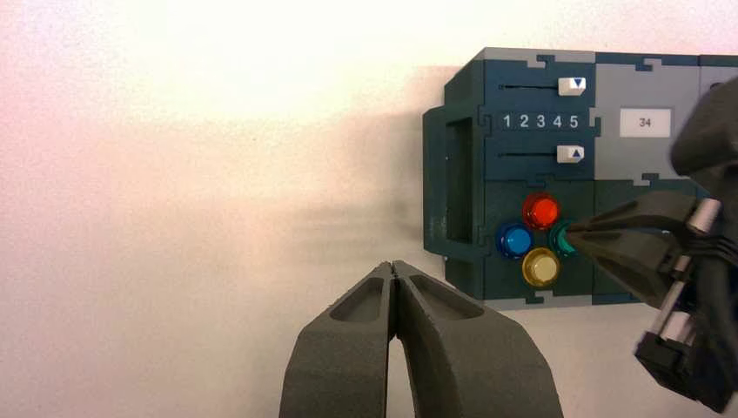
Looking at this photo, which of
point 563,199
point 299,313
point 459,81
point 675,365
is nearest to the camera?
point 675,365

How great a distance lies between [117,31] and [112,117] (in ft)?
0.274

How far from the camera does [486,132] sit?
314mm

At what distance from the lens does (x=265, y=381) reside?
1.279ft

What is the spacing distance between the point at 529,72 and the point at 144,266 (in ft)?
1.316

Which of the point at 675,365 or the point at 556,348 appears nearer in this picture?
the point at 675,365

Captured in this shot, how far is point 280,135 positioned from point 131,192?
0.512ft

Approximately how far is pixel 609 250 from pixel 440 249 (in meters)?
0.120

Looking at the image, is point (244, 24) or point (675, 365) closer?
point (675, 365)

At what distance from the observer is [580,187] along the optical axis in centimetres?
32.5

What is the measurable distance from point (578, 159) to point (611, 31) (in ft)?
0.690

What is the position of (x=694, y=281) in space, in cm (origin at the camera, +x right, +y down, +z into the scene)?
(17.4, 3.8, 19.9)

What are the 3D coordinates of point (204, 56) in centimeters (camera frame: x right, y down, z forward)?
(-16.1, -15.3, 37.1)

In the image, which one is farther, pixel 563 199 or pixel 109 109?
pixel 109 109

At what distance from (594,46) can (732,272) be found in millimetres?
313

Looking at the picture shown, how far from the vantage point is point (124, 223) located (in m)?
0.369

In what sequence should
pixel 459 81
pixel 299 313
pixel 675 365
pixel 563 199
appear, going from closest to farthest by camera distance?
1. pixel 675 365
2. pixel 563 199
3. pixel 459 81
4. pixel 299 313

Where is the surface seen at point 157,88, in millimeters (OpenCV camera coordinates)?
(-206, -120, 368)

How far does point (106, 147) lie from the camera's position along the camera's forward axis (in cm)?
36.5

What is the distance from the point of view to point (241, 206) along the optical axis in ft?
1.248

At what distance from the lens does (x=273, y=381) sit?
1.281 ft

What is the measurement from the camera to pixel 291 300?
1.277ft

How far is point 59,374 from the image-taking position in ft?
1.208
